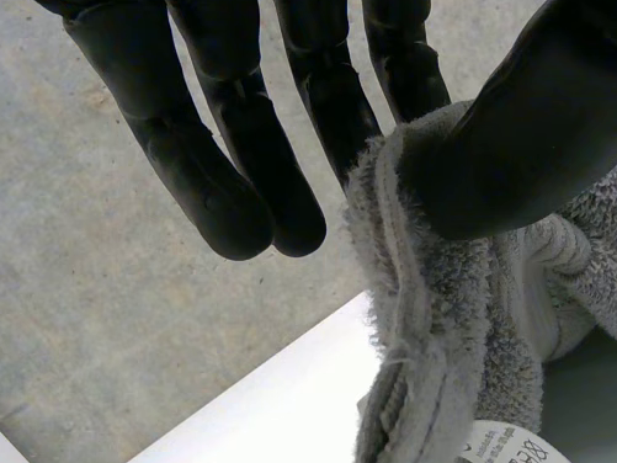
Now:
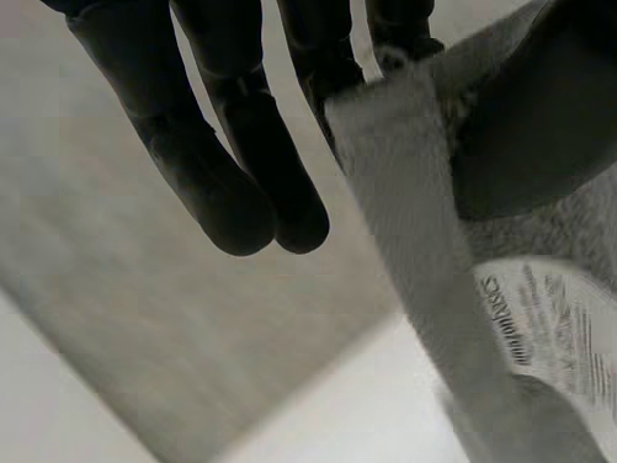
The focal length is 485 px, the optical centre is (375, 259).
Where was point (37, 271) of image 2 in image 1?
out of view
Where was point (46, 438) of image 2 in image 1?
out of view
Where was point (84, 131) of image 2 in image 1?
[21, 160]
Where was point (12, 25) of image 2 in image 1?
out of view
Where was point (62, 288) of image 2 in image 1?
out of view
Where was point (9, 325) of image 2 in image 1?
out of view
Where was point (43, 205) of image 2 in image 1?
out of view
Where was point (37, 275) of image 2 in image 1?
out of view
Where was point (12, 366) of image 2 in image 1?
out of view
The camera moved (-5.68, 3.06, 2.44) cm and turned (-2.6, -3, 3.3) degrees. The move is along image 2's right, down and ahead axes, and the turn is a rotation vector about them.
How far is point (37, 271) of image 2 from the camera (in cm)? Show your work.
Same point in image 1: out of view, so can't triangulate
Depth ≈ 56.0 cm
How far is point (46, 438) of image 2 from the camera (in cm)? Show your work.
Same point in image 1: out of view, so can't triangulate
Depth ≈ 46.5 cm
